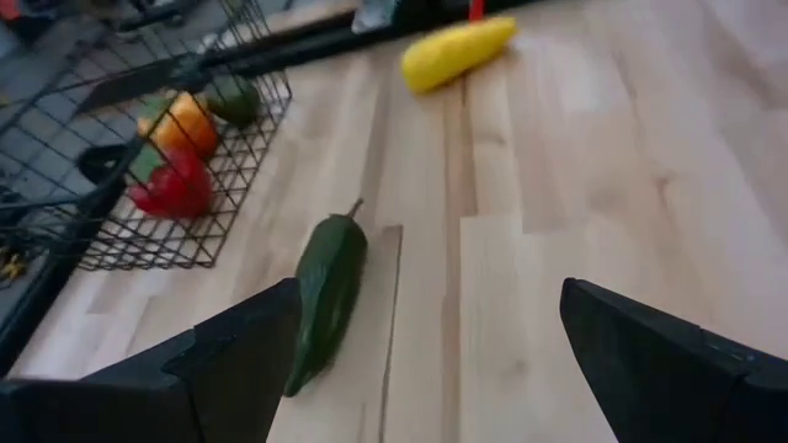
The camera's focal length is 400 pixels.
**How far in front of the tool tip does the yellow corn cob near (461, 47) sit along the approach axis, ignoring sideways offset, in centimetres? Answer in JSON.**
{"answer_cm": 31.4}

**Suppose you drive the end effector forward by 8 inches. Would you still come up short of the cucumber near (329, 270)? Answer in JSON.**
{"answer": false}

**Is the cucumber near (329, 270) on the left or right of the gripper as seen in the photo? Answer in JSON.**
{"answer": "left"}

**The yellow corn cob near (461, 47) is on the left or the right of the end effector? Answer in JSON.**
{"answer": "right"}

